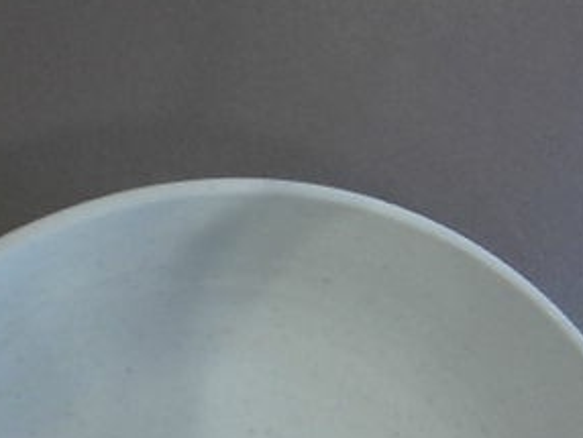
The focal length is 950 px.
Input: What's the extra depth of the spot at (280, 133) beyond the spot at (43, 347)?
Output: about 1.4 inches
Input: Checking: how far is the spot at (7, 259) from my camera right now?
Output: about 6.4 inches
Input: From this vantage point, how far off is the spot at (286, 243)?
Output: about 7.4 inches
